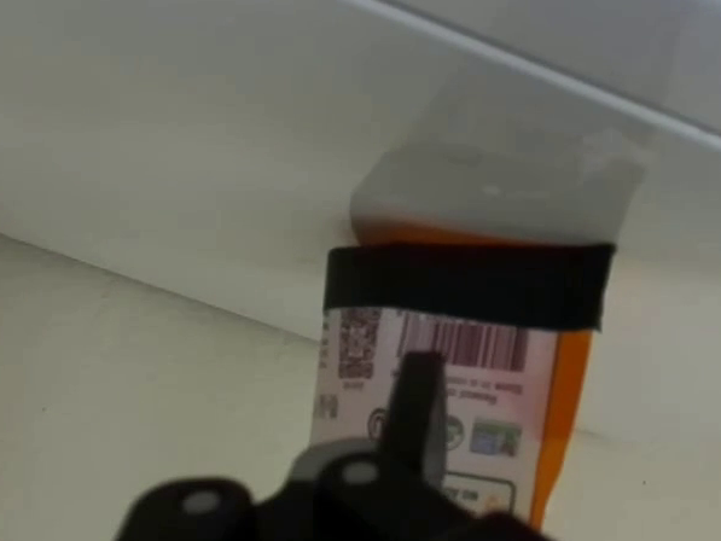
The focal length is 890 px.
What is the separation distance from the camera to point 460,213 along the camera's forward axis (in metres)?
0.19

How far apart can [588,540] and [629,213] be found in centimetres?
34.1

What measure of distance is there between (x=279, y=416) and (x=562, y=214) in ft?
0.98

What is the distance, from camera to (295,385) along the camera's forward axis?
1.483 feet

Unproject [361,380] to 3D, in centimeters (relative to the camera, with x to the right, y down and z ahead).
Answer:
(0.1, 2.6, 21.2)

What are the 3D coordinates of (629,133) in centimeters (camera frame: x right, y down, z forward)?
(4.1, -2.1, 13.2)

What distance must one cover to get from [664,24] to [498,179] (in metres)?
0.06

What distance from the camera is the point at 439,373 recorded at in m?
0.15

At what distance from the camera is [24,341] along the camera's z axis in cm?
45.2

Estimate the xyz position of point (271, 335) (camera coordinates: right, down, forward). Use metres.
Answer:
(-0.043, 0.032, 0.454)

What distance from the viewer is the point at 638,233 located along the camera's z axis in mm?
168

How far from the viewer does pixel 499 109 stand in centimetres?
13.9

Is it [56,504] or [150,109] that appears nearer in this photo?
[150,109]

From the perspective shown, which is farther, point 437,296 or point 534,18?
point 437,296

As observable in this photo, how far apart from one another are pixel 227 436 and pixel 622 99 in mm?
353

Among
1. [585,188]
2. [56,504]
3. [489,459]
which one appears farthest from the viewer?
[56,504]

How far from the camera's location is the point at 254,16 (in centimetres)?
13.9

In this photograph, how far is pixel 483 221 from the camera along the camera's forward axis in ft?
0.63

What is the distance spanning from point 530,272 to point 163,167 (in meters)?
0.10

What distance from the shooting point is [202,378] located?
451 mm

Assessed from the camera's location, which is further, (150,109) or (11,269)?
(11,269)

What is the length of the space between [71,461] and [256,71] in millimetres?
331

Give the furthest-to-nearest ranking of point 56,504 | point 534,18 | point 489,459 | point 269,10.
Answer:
point 56,504 > point 489,459 > point 269,10 > point 534,18
